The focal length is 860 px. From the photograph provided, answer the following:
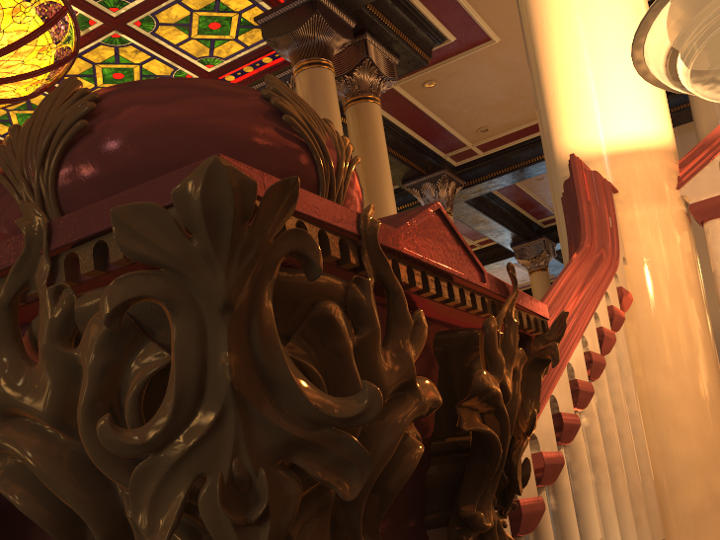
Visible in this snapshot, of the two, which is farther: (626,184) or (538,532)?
(626,184)

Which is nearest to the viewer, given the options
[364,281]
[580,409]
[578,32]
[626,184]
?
[364,281]

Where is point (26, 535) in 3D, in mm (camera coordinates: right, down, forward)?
(-219, 175, 565)

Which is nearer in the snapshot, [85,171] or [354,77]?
[85,171]

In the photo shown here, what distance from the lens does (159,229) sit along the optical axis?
0.42 meters

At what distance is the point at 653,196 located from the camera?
221cm

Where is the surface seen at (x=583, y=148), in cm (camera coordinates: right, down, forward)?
(58, -31, 230)

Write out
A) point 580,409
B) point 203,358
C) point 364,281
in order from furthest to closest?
1. point 580,409
2. point 364,281
3. point 203,358

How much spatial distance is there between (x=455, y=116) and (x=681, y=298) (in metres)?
9.30

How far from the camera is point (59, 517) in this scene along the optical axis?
0.47 metres

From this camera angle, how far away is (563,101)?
236cm

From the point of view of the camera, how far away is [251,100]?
0.66 meters

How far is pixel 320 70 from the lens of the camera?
7985mm

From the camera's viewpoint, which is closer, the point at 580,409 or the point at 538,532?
the point at 538,532

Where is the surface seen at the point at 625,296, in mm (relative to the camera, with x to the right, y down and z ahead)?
(638, 61, 2043)

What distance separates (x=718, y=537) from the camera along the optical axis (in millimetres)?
1947

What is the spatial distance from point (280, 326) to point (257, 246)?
7 centimetres

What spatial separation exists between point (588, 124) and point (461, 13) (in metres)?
7.17

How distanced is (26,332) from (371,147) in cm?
813

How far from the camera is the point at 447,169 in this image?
11.9 metres

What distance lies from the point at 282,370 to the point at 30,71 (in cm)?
867

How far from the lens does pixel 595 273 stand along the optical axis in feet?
6.20

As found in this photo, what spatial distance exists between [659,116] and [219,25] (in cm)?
702
